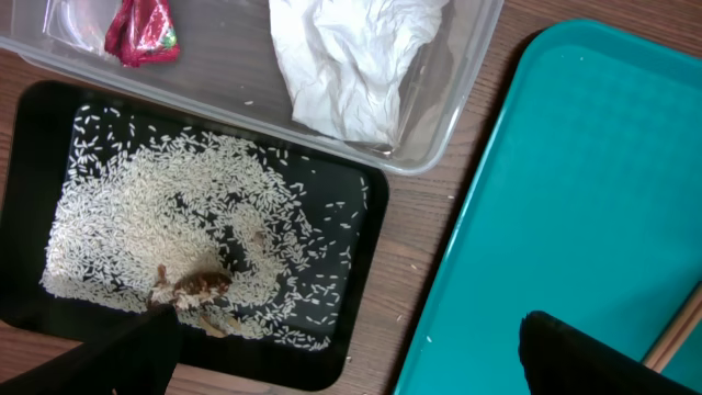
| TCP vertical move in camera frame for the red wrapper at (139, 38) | Up. |
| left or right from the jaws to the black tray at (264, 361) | Left. |
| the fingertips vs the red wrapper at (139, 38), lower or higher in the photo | Lower. |
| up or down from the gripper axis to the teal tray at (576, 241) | Down. |
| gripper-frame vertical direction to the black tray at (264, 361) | Down. |
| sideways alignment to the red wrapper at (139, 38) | Left: 156 millimeters. |
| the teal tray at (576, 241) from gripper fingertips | 291 millimeters. |
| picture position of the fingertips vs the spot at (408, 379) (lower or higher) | Higher. |
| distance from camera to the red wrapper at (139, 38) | 260 millimeters. |
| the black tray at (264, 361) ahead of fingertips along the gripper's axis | 149 millimeters. |
